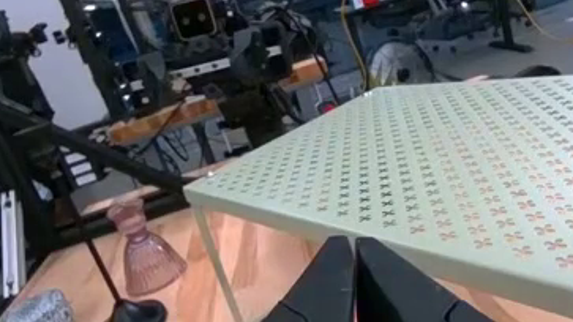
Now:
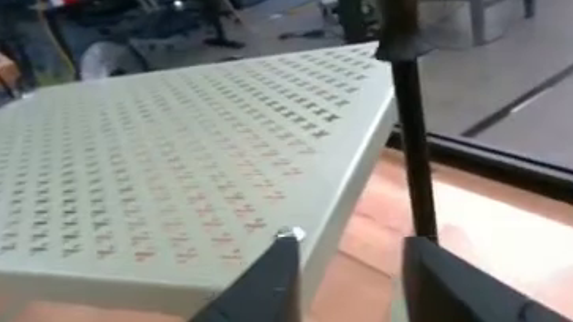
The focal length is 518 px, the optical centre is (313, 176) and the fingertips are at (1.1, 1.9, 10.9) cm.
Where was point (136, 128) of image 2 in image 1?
[460, 133]
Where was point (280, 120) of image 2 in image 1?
out of view
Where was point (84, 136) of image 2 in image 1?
[413, 134]
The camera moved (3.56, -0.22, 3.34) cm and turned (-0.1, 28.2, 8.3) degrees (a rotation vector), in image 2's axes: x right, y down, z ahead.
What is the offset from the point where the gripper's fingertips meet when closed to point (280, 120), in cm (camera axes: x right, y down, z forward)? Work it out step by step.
Match in image 1: out of view, so can't triangulate
Depth ~ 23.9 cm
Right of the camera = (x - centre x) * depth / focal length = (280 - 313) * 23.9 / 518 = -1.5 cm
Down from the camera = (y - centre y) * depth / focal length = (120 - 176) * 23.9 / 518 = -2.6 cm
Offset = (right, down, depth) - fingertips = (-1.5, -2.6, 23.9) - (1.1, 1.9, 10.9) = (-2.6, -4.5, 13.0) cm
Would the fingertips close on that exact spot? no
